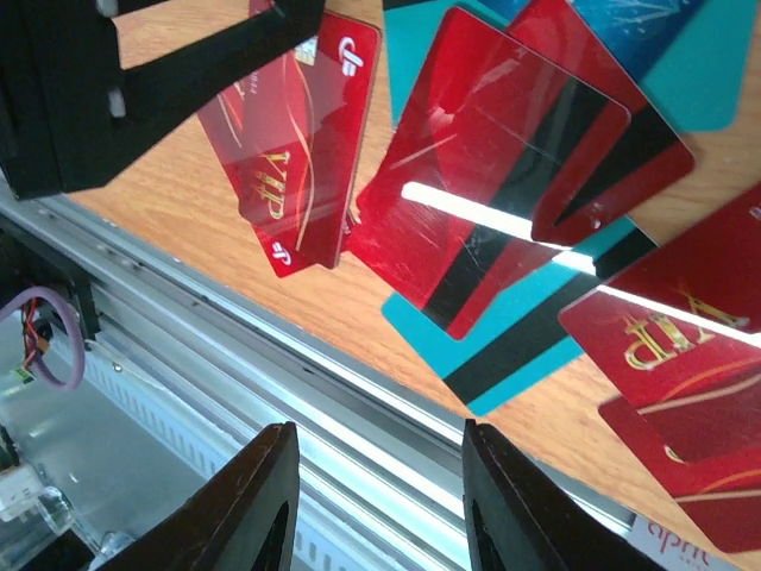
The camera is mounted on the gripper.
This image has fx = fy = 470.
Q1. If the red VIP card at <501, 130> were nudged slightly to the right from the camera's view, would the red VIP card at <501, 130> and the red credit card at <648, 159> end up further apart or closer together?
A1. closer together

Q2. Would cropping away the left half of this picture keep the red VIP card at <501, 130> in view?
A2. yes

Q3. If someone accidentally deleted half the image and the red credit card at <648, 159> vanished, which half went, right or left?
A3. right

